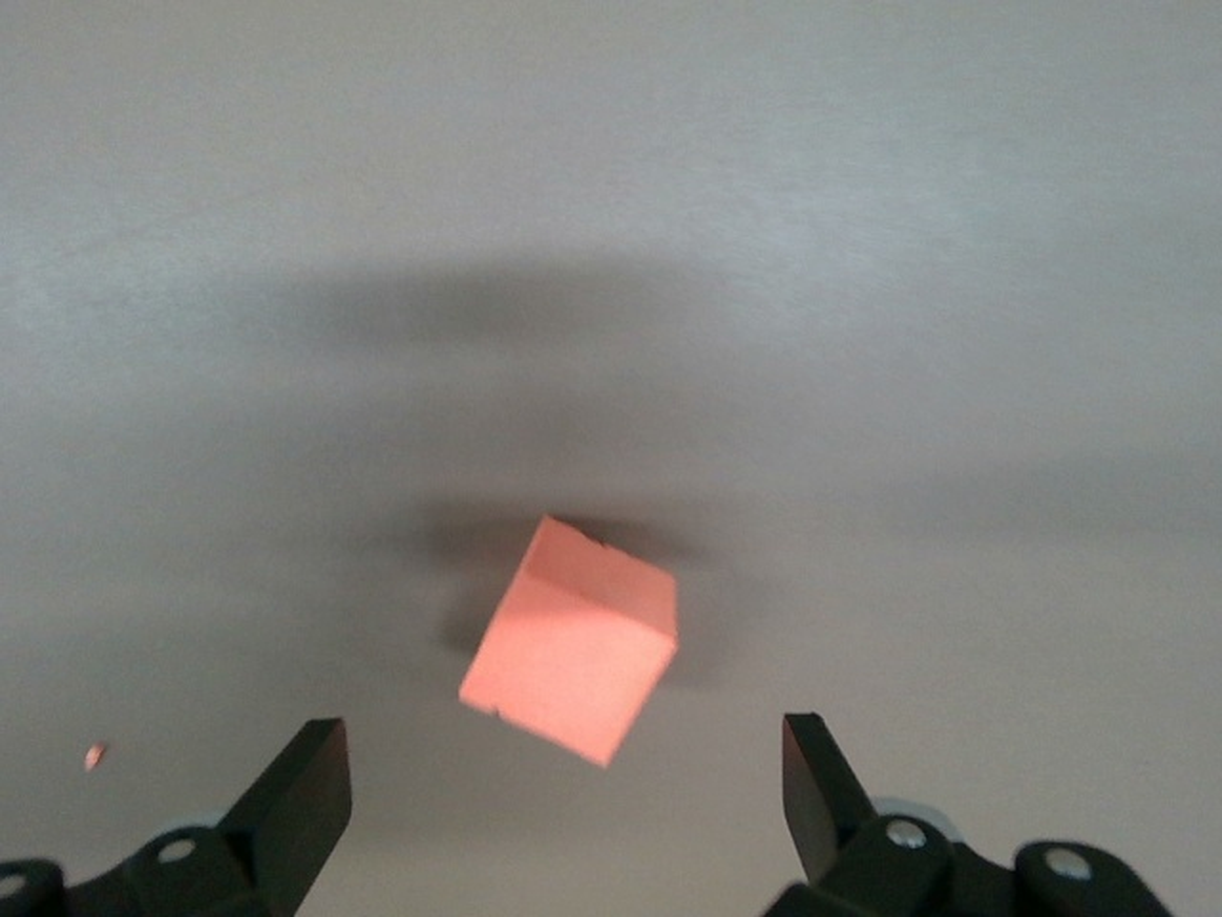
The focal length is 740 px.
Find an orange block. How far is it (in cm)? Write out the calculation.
Position in the image: (571, 665)
Edge pixels: (499, 605), (657, 682)
Size in the image = sqrt((657 - 499)^2 + (682 - 605)^2) = 176 px
Actual size ≈ 6.4 cm
Depth = focal length * actual size / size in the image = 740 * 6.4 / 176 = 26.9 cm
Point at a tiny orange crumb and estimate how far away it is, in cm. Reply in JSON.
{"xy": [96, 757], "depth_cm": 37.4}
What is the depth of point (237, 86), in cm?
29.0
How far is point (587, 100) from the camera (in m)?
0.285
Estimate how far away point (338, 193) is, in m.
0.298
